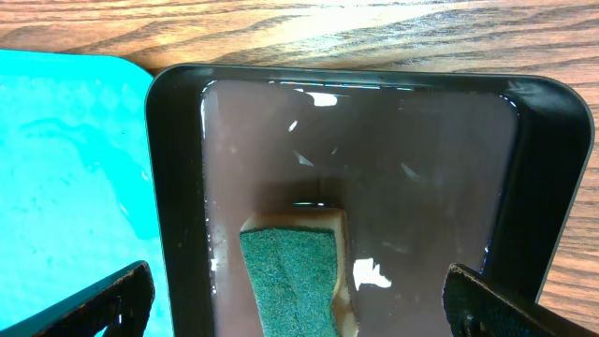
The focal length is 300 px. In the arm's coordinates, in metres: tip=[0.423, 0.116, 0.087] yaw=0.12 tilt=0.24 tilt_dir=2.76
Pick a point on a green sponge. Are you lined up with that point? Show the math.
Green sponge: at (290, 256)
Where the gripper would land: (328, 181)
Error right in the image ≈ -0.015 m
Error up in the image ≈ -0.031 m
Image right, in the arm's axes = (cos(yaw), sin(yaw)) = (cos(0.12), sin(0.12)) = (0.993, 0.120)
Image up, in the arm's axes = (-sin(yaw), cos(yaw)) = (-0.120, 0.993)
Move = error right · image right + error up · image up = -0.015 · (0.993, 0.120) + (-0.031) · (-0.120, 0.993) = (-0.011, -0.033) m
Goal = tip + move = (0.423, 0.116) + (-0.011, -0.033) = (0.412, 0.083) m
Length of the move = √((-0.011)² + (-0.033)²) = 0.035 m
Lined up (within 0.02 m)? 0.035 ≥ 0.02, so no
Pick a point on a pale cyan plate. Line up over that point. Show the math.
Pale cyan plate: at (80, 218)
Where the gripper would land: (328, 181)
Error right in the image ≈ -0.191 m
Error up in the image ≈ -0.048 m
Image right, in the arm's axes = (cos(yaw), sin(yaw)) = (cos(0.12), sin(0.12)) = (0.993, 0.120)
Image up, in the arm's axes = (-sin(yaw), cos(yaw)) = (-0.120, 0.993)
Move = error right · image right + error up · image up = -0.191 · (0.993, 0.120) + (-0.048) · (-0.120, 0.993) = (-0.184, -0.071) m
Goal = tip + move = (0.423, 0.116) + (-0.184, -0.071) = (0.239, 0.045) m
Length of the move = √((-0.184)² + (-0.071)²) = 0.197 m
Lined up before the move (within 0.02 m)? 0.197 ≥ 0.02, so no
